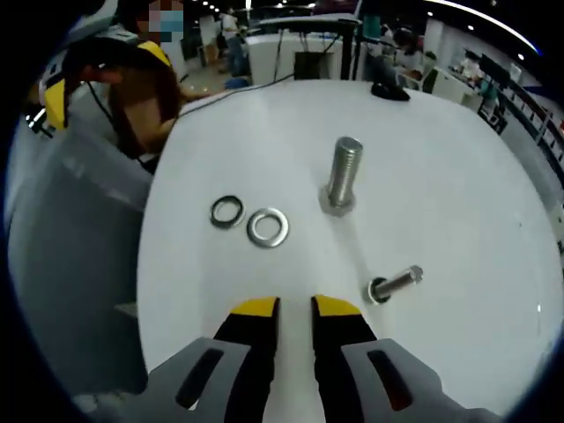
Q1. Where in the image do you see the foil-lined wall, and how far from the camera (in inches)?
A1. Not in view

Q2. Any large bolt in view? Write 1 for yes and 0 for no.
A2. 1

